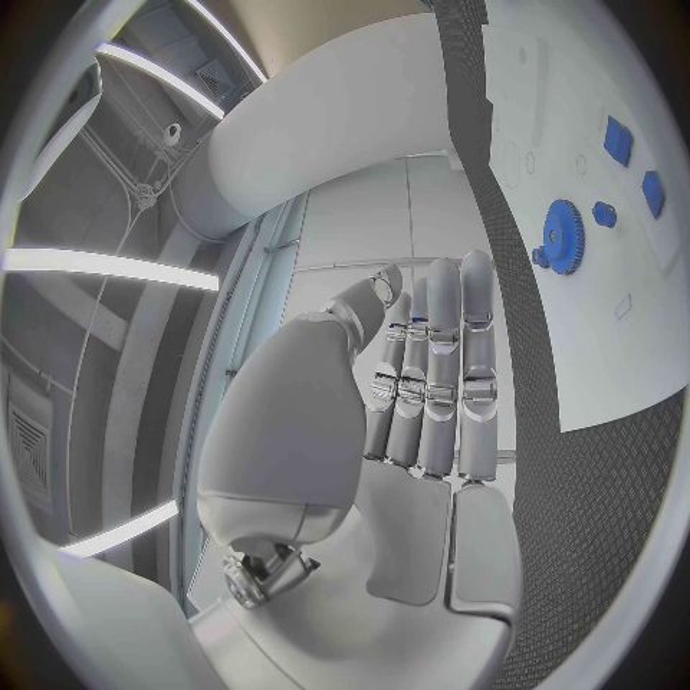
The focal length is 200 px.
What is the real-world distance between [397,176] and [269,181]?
1052mm

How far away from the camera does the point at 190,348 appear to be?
1.46 m

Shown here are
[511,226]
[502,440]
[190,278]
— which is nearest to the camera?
[511,226]

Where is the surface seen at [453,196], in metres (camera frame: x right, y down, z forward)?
(0.762, -0.877, 1.137)

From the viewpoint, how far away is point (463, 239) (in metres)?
1.05

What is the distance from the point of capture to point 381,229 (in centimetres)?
126.4

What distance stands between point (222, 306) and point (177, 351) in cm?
55.7

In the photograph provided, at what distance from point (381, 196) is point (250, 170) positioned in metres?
1.05

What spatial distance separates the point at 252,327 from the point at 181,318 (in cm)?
72.9

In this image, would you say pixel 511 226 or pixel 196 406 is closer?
pixel 511 226

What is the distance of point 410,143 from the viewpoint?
100.3 centimetres

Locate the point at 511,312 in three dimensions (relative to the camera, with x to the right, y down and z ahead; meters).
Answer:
(0.298, -0.051, 0.284)

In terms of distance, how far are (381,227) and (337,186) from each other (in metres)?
0.68

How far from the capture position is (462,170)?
1.15 metres

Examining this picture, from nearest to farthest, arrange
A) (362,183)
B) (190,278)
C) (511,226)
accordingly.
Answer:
(511,226), (190,278), (362,183)

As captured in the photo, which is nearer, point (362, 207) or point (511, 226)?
point (511, 226)

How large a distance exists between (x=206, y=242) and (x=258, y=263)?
63.5cm

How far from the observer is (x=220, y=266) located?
1.74 m

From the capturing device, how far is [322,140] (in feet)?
3.42

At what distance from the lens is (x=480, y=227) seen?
1018mm

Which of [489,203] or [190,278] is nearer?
[489,203]

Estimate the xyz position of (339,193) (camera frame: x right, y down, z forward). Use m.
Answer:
(-0.071, -1.087, 1.521)

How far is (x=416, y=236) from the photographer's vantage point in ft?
3.83
